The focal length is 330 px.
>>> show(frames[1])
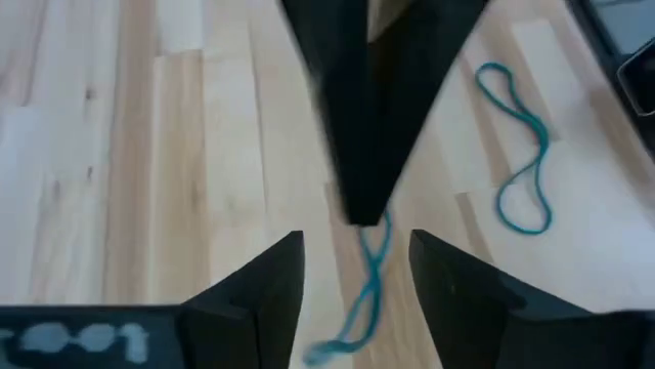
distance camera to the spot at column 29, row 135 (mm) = 277
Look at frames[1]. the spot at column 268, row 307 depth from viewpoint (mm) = 64
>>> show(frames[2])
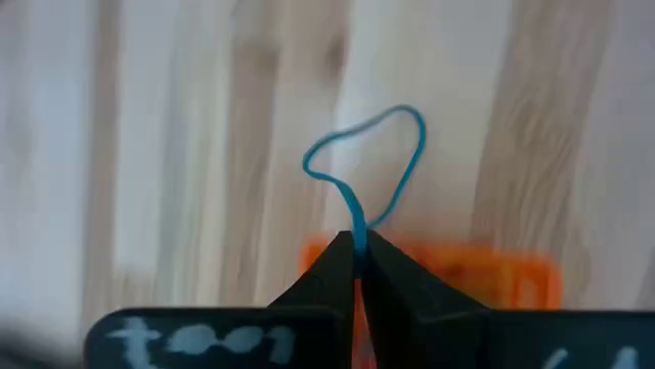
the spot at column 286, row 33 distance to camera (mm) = 211
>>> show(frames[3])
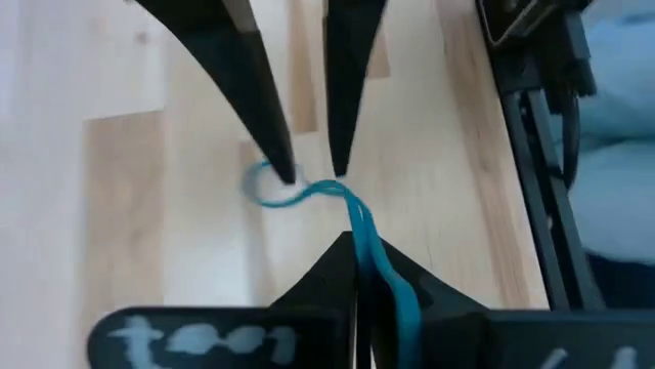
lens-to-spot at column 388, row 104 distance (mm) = 177
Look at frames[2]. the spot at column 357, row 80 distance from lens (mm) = 202
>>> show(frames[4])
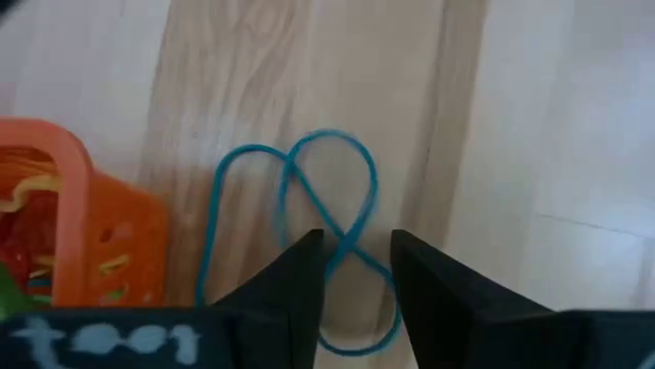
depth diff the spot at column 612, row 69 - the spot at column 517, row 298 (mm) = 44
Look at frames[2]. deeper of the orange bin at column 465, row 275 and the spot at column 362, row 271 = orange bin at column 465, row 275
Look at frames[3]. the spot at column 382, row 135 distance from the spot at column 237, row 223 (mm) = 87
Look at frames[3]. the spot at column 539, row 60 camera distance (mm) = 154
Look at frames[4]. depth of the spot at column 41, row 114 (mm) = 103
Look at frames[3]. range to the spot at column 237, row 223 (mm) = 168
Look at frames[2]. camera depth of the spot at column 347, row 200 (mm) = 212
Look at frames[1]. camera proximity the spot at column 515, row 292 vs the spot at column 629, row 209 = spot at column 515, row 292
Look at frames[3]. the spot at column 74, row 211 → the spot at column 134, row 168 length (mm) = 38
